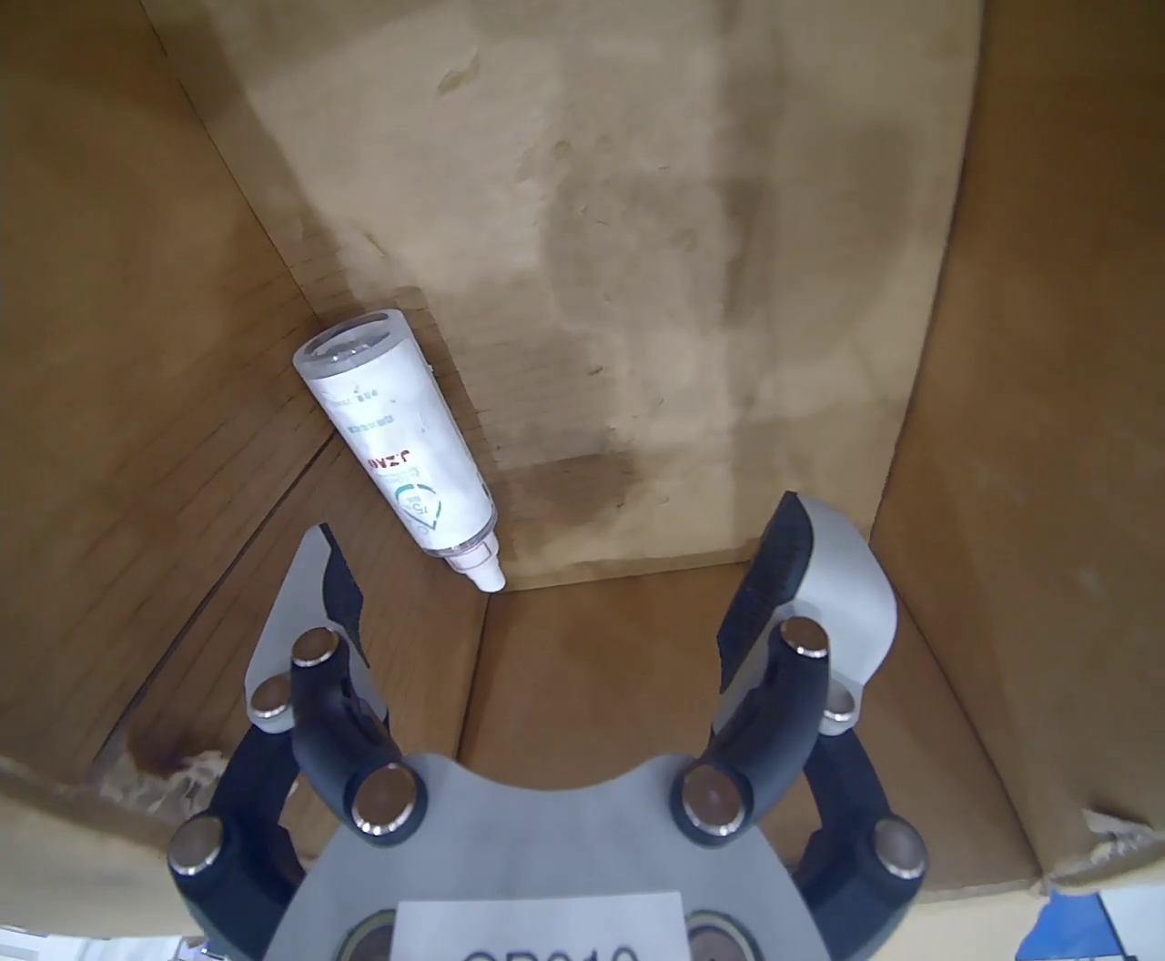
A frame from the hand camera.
With the gripper opened to 5 centimetres, will the white bottle fit between the fingers? yep
Estimate the real-world distance between the cardboard box at (136, 318) and the white bottle at (400, 446). Give it in centimetres. Roughly is fine. Digits only. 8
How far is the white bottle from me, looking through this camera in centimetres? Roughly is fine. Digits only. 16
Tell me how long the white bottle is, end to end. Give it in centimetres. Roughly is fine. Digits only. 14
How far away from the viewer does the cardboard box sit in centimetres? Roughly is fine. Digits only. 10
